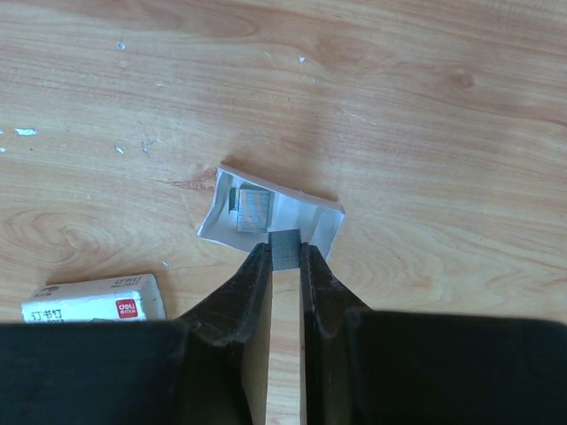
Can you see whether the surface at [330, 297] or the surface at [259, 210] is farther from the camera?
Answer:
surface at [259, 210]
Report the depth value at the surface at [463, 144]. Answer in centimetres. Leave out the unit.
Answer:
15.7
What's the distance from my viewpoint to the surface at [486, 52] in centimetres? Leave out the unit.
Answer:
14.5
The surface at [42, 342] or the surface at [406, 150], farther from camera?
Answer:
surface at [406, 150]
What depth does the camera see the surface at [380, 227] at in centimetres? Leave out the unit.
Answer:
16.9
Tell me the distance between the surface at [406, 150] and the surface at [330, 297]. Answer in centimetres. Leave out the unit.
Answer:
8.9
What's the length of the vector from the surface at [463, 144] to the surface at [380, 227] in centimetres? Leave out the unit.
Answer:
4.9
